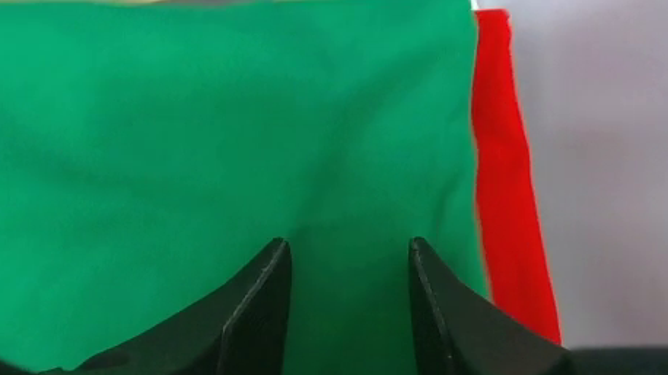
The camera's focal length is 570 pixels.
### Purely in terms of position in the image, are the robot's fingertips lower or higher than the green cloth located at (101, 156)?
Lower.

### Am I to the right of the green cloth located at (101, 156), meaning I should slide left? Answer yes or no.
Yes.

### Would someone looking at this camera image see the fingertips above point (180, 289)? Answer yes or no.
Yes.

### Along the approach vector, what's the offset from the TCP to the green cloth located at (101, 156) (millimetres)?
20

